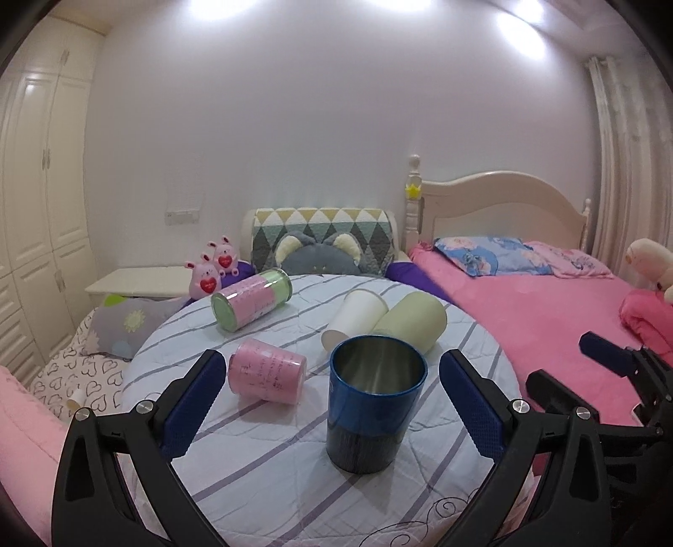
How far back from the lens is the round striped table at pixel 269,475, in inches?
6.5 inches
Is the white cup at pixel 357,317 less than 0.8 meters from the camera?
Yes
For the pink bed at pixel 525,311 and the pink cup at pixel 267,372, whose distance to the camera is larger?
The pink bed
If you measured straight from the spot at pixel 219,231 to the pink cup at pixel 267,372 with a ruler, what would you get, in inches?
50.7 inches
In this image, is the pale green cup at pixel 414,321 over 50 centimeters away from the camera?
No
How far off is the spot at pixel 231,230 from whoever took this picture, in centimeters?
134.0 centimeters
